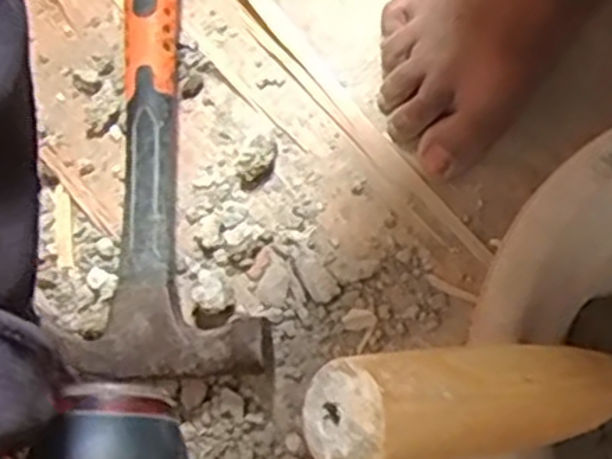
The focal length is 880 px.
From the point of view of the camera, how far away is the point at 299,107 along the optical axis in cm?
49.5

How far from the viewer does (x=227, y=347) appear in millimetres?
440

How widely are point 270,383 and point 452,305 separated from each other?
10.2cm

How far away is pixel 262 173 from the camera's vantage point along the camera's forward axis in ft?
1.583

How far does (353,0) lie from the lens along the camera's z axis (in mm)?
505

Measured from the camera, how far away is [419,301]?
46.2cm

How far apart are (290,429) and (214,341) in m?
0.062

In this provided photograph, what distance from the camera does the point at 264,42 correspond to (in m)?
0.504

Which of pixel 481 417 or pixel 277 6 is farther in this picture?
pixel 277 6

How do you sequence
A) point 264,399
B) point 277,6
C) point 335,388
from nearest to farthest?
point 335,388, point 264,399, point 277,6

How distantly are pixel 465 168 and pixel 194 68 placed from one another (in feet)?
0.543

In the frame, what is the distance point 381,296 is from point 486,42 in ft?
0.484

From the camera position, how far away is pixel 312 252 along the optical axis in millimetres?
468

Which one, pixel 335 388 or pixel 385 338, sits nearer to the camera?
pixel 335 388

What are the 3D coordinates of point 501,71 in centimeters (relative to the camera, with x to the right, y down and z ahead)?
(10.5, -8.5, 46.1)

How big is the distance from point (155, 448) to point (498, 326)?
0.549ft

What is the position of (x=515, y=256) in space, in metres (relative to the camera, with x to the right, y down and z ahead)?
(0.073, 0.010, 0.302)

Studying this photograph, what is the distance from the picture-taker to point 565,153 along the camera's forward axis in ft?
1.589

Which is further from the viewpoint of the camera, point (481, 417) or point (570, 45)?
point (570, 45)

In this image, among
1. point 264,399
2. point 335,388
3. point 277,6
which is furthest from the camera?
point 277,6

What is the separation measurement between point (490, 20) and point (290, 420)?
23.5 centimetres

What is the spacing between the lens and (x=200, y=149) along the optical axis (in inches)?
19.53

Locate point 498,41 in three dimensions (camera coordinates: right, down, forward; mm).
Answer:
(104, -102, 460)
